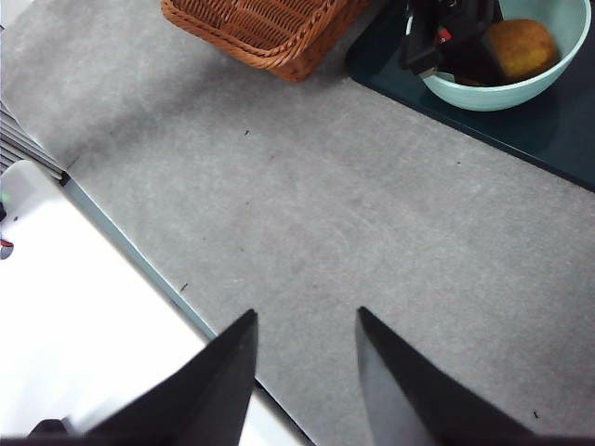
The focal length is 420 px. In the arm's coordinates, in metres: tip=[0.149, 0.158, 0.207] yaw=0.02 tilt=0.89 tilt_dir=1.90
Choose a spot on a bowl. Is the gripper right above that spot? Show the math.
Bowl: at (567, 18)
Spot straight below the gripper: (402, 385)
Offset right in the image ~ 0.143 m
Offset up in the image ~ 0.231 m
Image right, in the arm's axes = (cos(yaw), sin(yaw)) = (cos(0.02), sin(0.02)) = (1.000, 0.020)
Image up, in the arm's axes = (-sin(yaw), cos(yaw)) = (-0.020, 1.000)
Move = offset right * image right + offset up * image up = 0.143 * (1.000, 0.020) + 0.231 * (-0.020, 1.000) = (0.138, 0.234) m
Target = tip + move = (0.149, 0.158) + (0.138, 0.234) = (0.287, 0.392) m
Length of the move = sqrt(0.138**2 + 0.234**2) = 0.272 m
Lined up (within 0.02 m)? 0.272 >= 0.02, so no
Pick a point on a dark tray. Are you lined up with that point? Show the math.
Dark tray: at (548, 130)
Spot straight below the gripper: (402, 385)
Offset right in the image ~ 0.123 m
Offset up in the image ~ 0.174 m
Image right, in the arm's axes = (cos(yaw), sin(yaw)) = (cos(0.02), sin(0.02)) = (1.000, 0.020)
Image up, in the arm's axes = (-sin(yaw), cos(yaw)) = (-0.020, 1.000)
Move = offset right * image right + offset up * image up = 0.123 * (1.000, 0.020) + 0.174 * (-0.020, 1.000) = (0.120, 0.176) m
Target = tip + move = (0.149, 0.158) + (0.120, 0.176) = (0.269, 0.334) m
Length of the move = sqrt(0.120**2 + 0.176**2) = 0.213 m
Lined up (within 0.02 m)? 0.213 >= 0.02, so no
